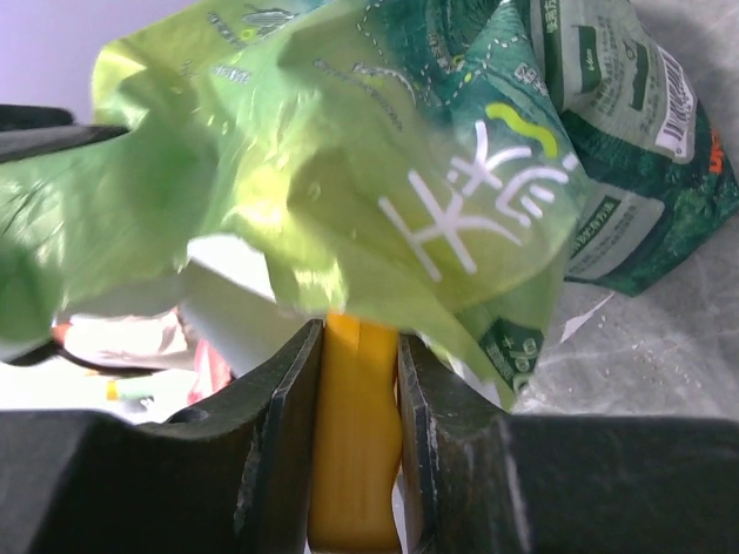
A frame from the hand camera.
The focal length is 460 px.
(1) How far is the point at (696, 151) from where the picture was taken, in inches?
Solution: 5.8 inches
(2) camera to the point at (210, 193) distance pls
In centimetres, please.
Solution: 12.8 centimetres
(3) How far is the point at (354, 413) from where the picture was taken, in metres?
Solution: 0.108 metres
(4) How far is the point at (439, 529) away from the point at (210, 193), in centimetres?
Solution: 10.3 centimetres
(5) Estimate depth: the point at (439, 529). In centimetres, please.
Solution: 6.0 centimetres
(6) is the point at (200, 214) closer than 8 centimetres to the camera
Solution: no
